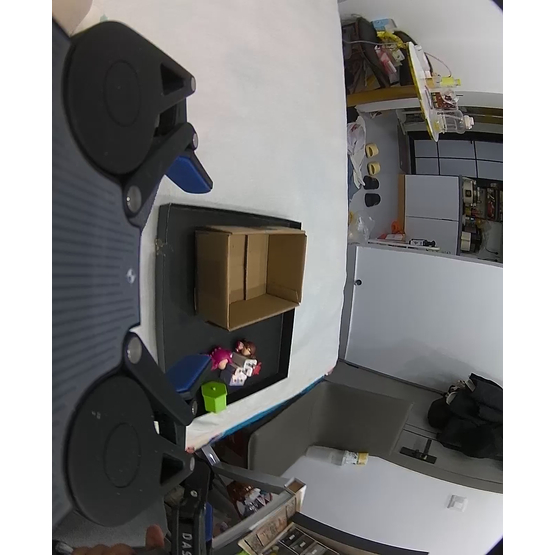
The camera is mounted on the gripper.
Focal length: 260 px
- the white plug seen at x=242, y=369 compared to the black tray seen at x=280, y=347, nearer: The white plug.
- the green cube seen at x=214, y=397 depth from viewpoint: 45.2 cm.
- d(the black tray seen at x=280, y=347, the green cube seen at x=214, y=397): 24.4 cm.
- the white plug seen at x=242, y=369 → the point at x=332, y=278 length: 42.4 cm.
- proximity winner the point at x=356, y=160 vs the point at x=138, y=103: The point at x=138, y=103.
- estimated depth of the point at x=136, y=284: 6.0 cm.
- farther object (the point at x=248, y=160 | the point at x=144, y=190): The point at x=248, y=160.
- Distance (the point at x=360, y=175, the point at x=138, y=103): 192.1 cm.
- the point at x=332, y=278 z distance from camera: 79.5 cm.
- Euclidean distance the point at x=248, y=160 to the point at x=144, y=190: 47.1 cm.
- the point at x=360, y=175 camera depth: 171.6 cm.
